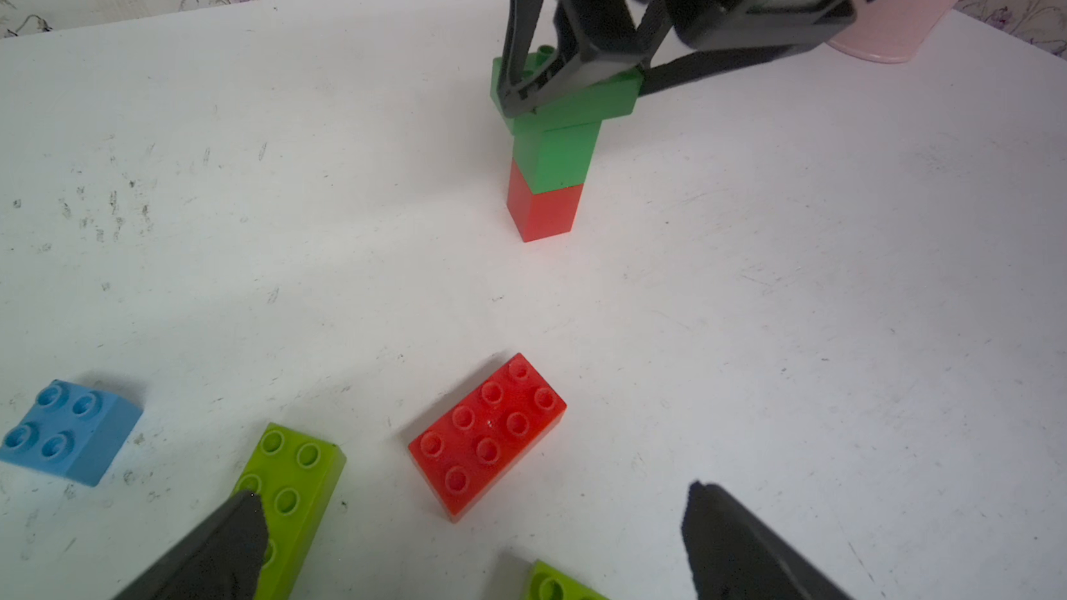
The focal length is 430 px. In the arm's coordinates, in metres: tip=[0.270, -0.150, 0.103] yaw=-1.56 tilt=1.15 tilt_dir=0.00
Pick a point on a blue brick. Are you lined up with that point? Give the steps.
Blue brick: pixel (69, 437)
Going straight down, the gripper lands at: (475, 565)
Error right in the picture ~ -0.161 m
Error up in the picture ~ 0.037 m
Picture right, in the arm's axes = (cos(yaw), sin(yaw)) = (cos(-1.56), sin(-1.56)) = (0.011, -1.000)
Picture up, in the arm's axes = (-sin(yaw), cos(yaw)) = (1.000, 0.011)
Move = error right * picture right + error up * picture up = -0.161 * (0.011, -1.000) + 0.037 * (1.000, 0.011) = (0.035, 0.161) m
Target = tip + move = (0.270, -0.150) + (0.035, 0.161) = (0.305, 0.011) m
Length of the move = sqrt(0.035**2 + 0.161**2) = 0.165 m
Lined up (within 0.02 m)? 0.165 >= 0.02, so no
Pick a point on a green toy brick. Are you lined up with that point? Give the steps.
Green toy brick: pixel (553, 153)
Going straight down, the gripper lands at: (475, 565)
Error right in the picture ~ 0.037 m
Error up in the picture ~ 0.155 m
Picture right, in the arm's axes = (cos(yaw), sin(yaw)) = (cos(-1.56), sin(-1.56)) = (0.011, -1.000)
Picture up, in the arm's axes = (-sin(yaw), cos(yaw)) = (1.000, 0.011)
Move = error right * picture right + error up * picture up = 0.037 * (0.011, -1.000) + 0.155 * (1.000, 0.011) = (0.155, -0.035) m
Target = tip + move = (0.270, -0.150) + (0.155, -0.035) = (0.425, -0.185) m
Length of the move = sqrt(0.155**2 + (-0.035)**2) = 0.159 m
Lined up (within 0.02 m)? 0.159 >= 0.02, so no
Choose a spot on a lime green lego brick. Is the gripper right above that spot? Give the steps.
Lime green lego brick: pixel (291, 469)
Going straight down, the gripper lands at: (475, 565)
Error right in the picture ~ -0.072 m
Error up in the picture ~ 0.027 m
Picture right, in the arm's axes = (cos(yaw), sin(yaw)) = (cos(-1.56), sin(-1.56)) = (0.011, -1.000)
Picture up, in the arm's axes = (-sin(yaw), cos(yaw)) = (1.000, 0.011)
Move = error right * picture right + error up * picture up = -0.072 * (0.011, -1.000) + 0.027 * (1.000, 0.011) = (0.026, 0.072) m
Target = tip + move = (0.270, -0.150) + (0.026, 0.072) = (0.296, -0.078) m
Length of the move = sqrt(0.026**2 + 0.072**2) = 0.077 m
Lined up (within 0.02 m)? 0.077 >= 0.02, so no
